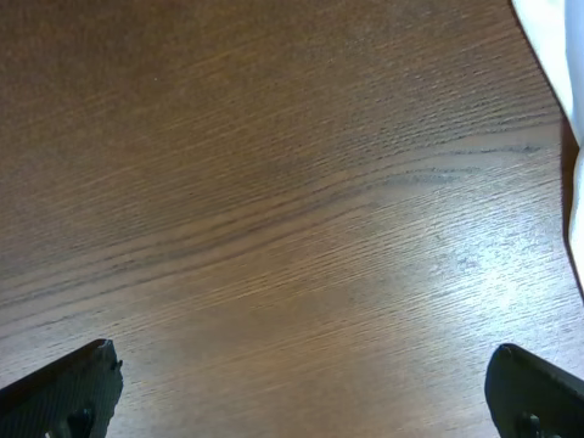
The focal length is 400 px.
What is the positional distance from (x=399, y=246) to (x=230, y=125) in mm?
120

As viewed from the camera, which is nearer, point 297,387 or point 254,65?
point 254,65

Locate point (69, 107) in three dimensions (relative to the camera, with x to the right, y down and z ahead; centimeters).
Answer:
(-11.4, -5.7, 20.4)

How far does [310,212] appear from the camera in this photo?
22.7 centimetres

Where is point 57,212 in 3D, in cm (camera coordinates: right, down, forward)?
(-13.1, -0.4, 22.4)

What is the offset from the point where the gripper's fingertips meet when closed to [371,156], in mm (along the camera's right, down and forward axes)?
(41, -69, 121)

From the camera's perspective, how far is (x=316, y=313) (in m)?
0.251

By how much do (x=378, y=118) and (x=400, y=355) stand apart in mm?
159

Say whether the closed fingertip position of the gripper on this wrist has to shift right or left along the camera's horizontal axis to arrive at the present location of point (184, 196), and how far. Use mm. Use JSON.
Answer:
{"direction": "left", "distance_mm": 62}

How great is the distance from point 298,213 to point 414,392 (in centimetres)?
15.9

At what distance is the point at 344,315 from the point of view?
252 mm

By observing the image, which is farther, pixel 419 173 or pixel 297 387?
pixel 297 387

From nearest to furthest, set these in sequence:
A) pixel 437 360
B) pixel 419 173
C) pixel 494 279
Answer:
pixel 419 173 → pixel 494 279 → pixel 437 360

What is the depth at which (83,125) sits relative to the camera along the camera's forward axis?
8.16 inches

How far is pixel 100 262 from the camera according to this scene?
23.5cm

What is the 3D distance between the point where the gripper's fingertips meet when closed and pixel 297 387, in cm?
19.6

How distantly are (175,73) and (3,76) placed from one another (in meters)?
0.085

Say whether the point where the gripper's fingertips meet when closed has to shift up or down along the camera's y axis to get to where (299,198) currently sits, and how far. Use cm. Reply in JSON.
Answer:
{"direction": "up", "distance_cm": 4.6}

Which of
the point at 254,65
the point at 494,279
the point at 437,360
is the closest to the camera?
the point at 254,65

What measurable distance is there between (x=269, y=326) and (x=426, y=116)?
0.518 ft

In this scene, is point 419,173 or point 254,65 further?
point 419,173

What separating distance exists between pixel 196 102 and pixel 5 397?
6.48 inches

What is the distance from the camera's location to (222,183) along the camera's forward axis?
0.219m

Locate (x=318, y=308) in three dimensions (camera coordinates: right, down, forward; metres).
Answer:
(0.017, 0.057, 0.250)

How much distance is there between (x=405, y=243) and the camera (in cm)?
23.5

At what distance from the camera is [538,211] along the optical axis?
0.229 meters

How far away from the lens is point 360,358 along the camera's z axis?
26.5 centimetres
